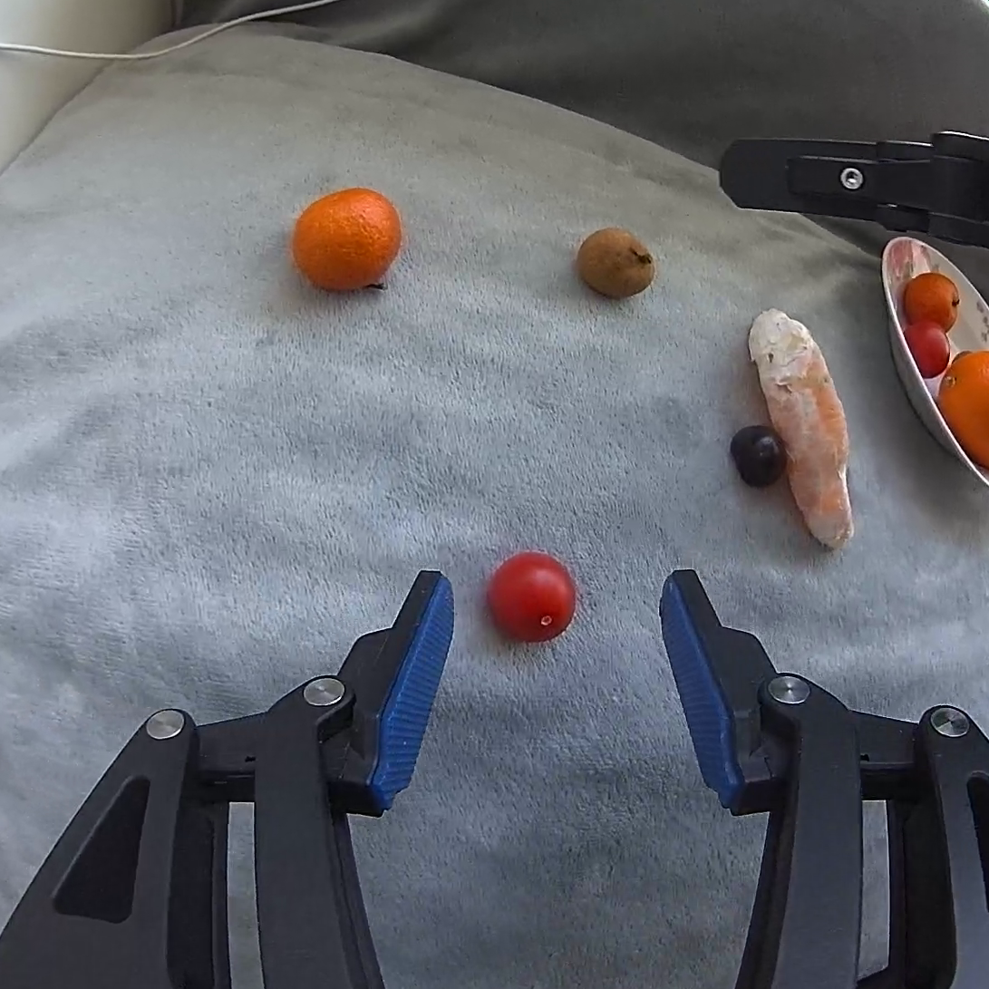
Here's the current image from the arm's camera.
Input: Once the photo is flipped left to right, which side of the frame holds the plate seen at column 906, row 256, left or right?
A. left
B. right
Output: A
Input: If the image were flipped top to bottom before planning, on which side, right or left, would the plate seen at column 906, row 256 appear?
A. left
B. right
Output: B
